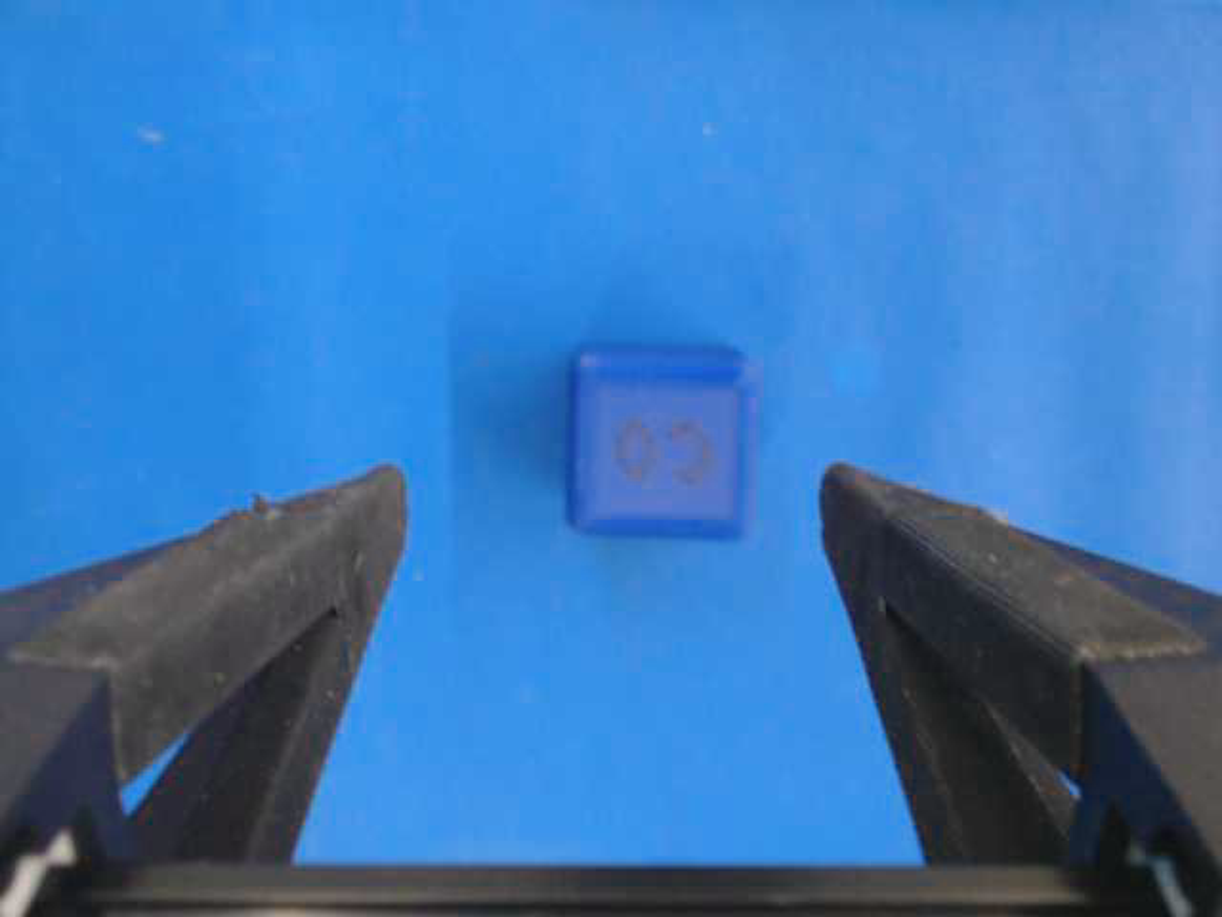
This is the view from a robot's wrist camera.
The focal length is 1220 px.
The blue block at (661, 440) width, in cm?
4.0 cm
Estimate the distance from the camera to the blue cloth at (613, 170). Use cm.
30.1 cm
